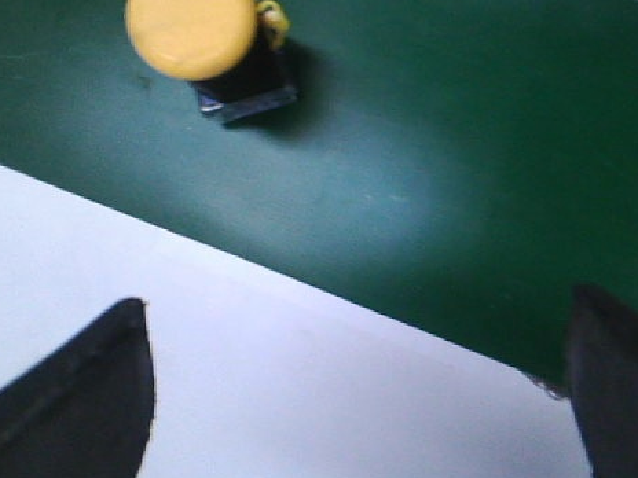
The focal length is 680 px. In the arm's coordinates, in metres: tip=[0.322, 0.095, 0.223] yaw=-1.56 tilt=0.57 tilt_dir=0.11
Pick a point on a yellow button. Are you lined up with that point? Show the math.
Yellow button: pixel (191, 18)
Going straight down, the gripper lands at: (393, 322)
Offset right in the image: about -0.050 m
Offset up in the image: about 0.084 m
Image right, in the arm's axes = (cos(yaw), sin(yaw)) = (cos(-1.56), sin(-1.56)) = (0.011, -1.000)
Image up, in the arm's axes = (-sin(yaw), cos(yaw)) = (1.000, 0.011)
Move = offset right * image right + offset up * image up = -0.050 * (0.011, -1.000) + 0.084 * (1.000, 0.011) = (0.083, 0.051) m
New position = tip + move = (0.322, 0.095) + (0.083, 0.051) = (0.405, 0.146) m
Distance to move = sqrt(0.083^2 + 0.051^2) = 0.097 m
Lined up (within 0.02 m)? 0.097 >= 0.02, so no
